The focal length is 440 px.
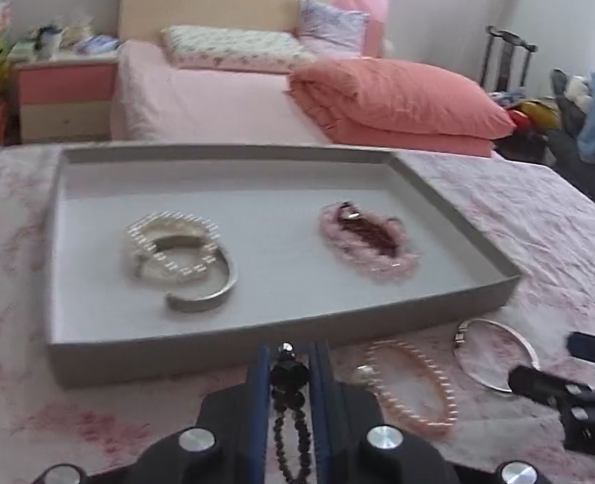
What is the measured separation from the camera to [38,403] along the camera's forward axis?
17.9 centimetres

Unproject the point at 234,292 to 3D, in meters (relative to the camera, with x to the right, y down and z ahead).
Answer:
(-0.041, 0.032, 0.279)

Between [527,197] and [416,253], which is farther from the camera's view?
[527,197]

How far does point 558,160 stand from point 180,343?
2277 mm

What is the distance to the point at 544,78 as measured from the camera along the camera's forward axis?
2505 millimetres

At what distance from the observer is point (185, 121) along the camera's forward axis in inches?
49.64

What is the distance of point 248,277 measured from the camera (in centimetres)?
29.4

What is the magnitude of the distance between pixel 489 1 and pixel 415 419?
3.340m

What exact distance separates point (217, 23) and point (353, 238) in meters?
2.049

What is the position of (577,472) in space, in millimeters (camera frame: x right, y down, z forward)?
(177, 144, 205)

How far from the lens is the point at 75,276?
25.3 cm

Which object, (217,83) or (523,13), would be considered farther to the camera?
(523,13)

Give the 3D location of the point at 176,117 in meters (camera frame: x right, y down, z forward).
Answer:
(-0.367, -0.381, 1.266)

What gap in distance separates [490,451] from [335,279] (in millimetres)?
160

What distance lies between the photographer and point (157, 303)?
254 mm

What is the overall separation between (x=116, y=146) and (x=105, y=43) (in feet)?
5.814

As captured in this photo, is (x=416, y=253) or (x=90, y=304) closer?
(x=90, y=304)

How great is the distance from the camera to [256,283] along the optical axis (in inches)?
11.41

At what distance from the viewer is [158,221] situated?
304 millimetres

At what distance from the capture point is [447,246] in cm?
38.1

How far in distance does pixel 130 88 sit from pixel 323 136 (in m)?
0.738

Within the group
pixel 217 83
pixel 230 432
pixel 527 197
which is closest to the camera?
pixel 230 432

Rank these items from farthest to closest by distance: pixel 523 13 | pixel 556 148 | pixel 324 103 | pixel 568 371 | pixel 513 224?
pixel 523 13
pixel 556 148
pixel 324 103
pixel 513 224
pixel 568 371
